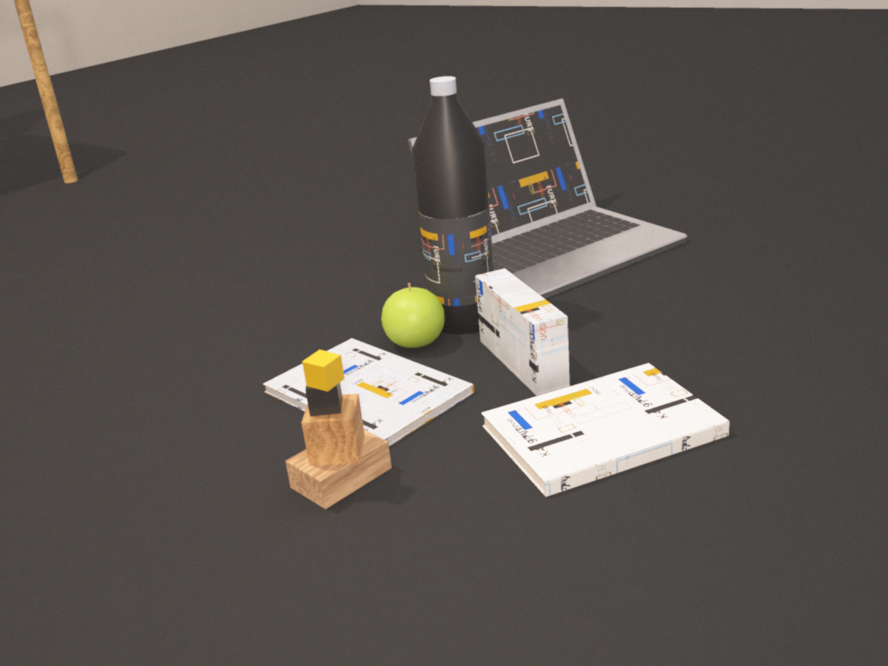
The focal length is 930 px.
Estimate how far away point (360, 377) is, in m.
1.075
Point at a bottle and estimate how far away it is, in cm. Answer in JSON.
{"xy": [453, 206], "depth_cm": 110.2}
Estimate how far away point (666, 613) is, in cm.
71.5
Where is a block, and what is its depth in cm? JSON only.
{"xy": [323, 370], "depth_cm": 84.0}
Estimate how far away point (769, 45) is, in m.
2.671
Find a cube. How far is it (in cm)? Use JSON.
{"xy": [335, 434], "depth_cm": 86.5}
